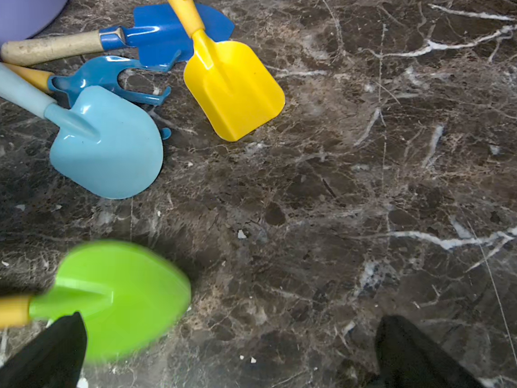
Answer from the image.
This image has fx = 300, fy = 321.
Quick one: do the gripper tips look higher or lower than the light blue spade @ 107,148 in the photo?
Lower

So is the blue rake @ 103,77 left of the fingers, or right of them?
Left

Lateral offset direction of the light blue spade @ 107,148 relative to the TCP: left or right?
Left

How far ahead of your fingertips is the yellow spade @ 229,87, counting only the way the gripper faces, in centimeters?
20.2 centimeters

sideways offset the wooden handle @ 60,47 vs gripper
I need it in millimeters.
Left by 153 millimeters

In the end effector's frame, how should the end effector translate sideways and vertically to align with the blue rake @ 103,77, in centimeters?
Left by 11.4 centimeters; up by 2.3 centimeters

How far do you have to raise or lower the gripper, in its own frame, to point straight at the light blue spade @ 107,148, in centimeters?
Down by 2.1 centimeters

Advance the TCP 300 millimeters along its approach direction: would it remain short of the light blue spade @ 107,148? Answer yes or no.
No

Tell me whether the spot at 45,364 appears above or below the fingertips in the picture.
Below

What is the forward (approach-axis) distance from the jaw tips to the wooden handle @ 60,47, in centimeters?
22.2 centimeters

